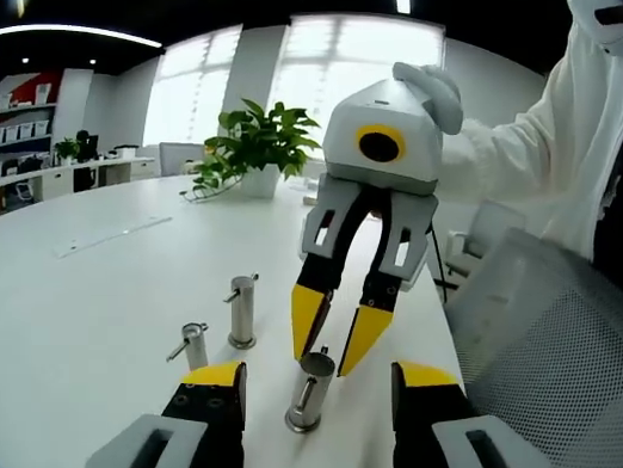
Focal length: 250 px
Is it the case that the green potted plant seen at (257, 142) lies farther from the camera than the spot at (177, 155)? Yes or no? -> No.
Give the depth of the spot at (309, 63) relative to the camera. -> Measured from the camera, the spot at (309, 63) is 229 centimeters away.
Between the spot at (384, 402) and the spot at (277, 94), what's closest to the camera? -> In the comparison between the spot at (384, 402) and the spot at (277, 94), the closer to the camera is the spot at (384, 402).
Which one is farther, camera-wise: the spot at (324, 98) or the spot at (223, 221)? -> Comparing how far the spot at (324, 98) and the spot at (223, 221) are from the camera, the farther is the spot at (324, 98).
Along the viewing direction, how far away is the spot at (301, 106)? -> From the viewpoint of this photo, the spot at (301, 106) is 242 centimeters away.
